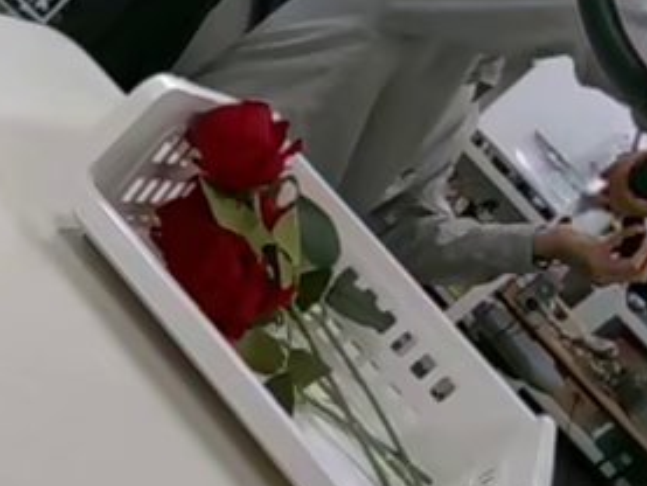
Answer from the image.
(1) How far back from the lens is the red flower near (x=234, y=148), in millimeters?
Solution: 656 millimeters.
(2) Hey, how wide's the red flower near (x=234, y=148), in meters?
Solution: 0.068 meters.
